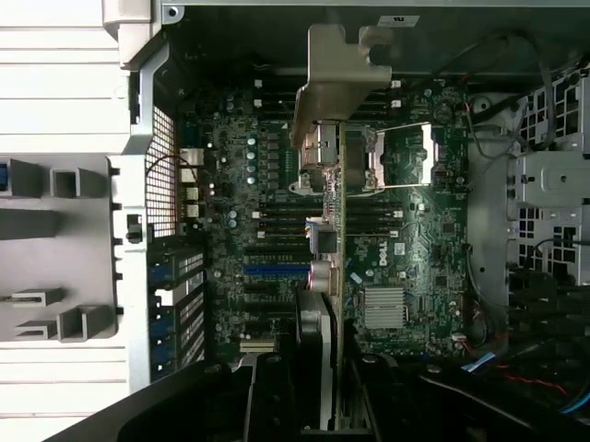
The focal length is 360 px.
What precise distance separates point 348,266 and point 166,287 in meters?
0.193

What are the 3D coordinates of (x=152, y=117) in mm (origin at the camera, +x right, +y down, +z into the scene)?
(-100, -77, 256)

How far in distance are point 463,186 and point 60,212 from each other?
17.49 inches

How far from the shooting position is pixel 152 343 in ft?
0.917

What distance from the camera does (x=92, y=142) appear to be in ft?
1.338

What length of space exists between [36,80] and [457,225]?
497mm

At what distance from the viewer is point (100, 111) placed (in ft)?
1.333

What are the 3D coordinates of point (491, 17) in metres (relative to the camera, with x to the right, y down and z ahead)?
(0.148, -0.155, 0.268)

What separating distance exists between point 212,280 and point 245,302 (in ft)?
0.142

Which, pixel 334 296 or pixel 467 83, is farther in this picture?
pixel 467 83

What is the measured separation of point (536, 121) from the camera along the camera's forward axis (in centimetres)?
37.6

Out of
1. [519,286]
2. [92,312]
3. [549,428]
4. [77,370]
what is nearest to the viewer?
[549,428]

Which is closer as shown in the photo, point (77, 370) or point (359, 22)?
point (359, 22)

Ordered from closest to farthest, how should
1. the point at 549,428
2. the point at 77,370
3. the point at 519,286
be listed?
1. the point at 549,428
2. the point at 519,286
3. the point at 77,370

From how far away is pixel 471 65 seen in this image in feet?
1.193

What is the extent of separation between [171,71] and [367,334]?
320 millimetres

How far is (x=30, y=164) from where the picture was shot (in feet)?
1.278

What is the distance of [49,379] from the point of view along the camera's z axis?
16.33 inches

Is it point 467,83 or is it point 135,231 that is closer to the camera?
point 135,231

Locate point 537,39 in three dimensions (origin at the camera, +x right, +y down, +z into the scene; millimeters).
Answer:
(211, -161, 310)

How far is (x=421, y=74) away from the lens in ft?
1.262

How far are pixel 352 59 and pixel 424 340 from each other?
0.366 m

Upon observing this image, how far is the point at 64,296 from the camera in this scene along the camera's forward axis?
1.338 ft
